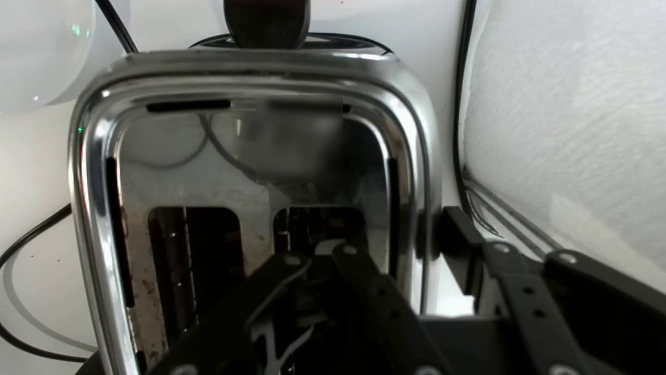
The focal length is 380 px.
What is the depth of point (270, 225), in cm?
15.3
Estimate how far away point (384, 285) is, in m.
0.10
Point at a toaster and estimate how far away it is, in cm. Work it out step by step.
Pixel: (255, 152)
Opposite edges: (76, 226), (440, 151)
Size in pixels = √((440 − 76)² + (226 − 151)²) = 372 px
True size ≈ 14.6 cm
Distance from the camera = focal length × true size ÷ size in pixels = 380 × 14.6 ÷ 372 = 14.9 cm
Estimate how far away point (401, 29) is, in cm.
31.4
